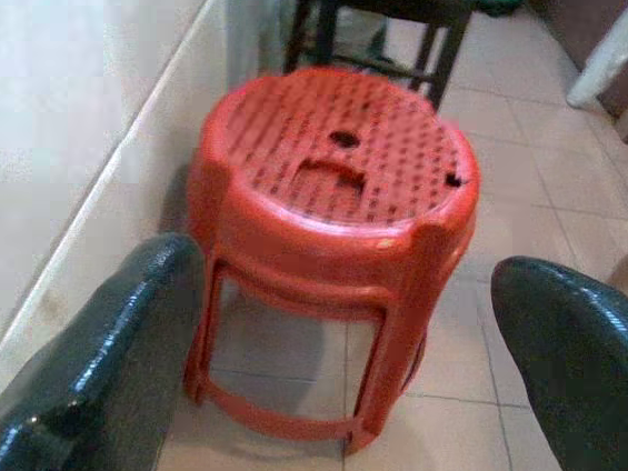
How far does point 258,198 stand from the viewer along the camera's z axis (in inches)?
15.65

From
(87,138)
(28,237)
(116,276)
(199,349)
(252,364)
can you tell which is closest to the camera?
(116,276)

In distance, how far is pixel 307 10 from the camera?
944mm

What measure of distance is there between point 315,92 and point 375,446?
55.1 centimetres

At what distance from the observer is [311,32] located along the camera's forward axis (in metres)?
0.99

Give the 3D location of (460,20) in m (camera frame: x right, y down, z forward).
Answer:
(0.300, -0.440, 0.920)

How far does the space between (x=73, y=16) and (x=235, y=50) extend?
0.53 meters

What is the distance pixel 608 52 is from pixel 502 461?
1.23m

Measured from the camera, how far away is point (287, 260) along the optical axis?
39.7 centimetres

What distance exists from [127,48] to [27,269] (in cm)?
18.6

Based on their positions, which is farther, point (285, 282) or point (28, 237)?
point (285, 282)

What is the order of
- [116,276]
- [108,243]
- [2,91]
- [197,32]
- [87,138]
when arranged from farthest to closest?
[197,32]
[108,243]
[87,138]
[2,91]
[116,276]

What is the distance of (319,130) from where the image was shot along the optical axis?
0.47m

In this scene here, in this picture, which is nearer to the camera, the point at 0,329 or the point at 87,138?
the point at 0,329

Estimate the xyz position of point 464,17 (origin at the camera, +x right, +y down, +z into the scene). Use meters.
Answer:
(0.305, -0.444, 0.914)

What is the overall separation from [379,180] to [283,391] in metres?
0.48

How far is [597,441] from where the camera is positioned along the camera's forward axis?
0.223 feet

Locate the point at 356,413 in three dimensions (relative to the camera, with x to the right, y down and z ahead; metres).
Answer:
(0.057, 0.244, 0.616)

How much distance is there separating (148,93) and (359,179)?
0.21m

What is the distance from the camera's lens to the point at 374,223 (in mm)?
402

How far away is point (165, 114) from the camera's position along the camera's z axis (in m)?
0.46

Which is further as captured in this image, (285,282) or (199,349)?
(199,349)

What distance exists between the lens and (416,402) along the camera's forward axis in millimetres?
774
